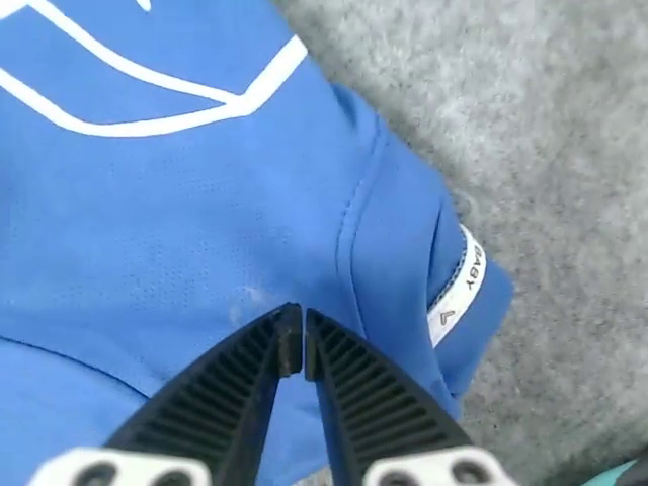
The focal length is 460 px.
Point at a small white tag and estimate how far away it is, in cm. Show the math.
Pixel: (458, 289)
Edges: (437, 344), (475, 240)
Span in the image = √((475 - 437)² + (344 - 240)²) = 111 px
Actual span ≈ 3.4 cm
Depth = focal length · actual span / span in the image = 460 · 3.4 / 111 = 14.1 cm
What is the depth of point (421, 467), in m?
0.073
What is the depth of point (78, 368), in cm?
13.6
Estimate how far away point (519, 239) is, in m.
0.153
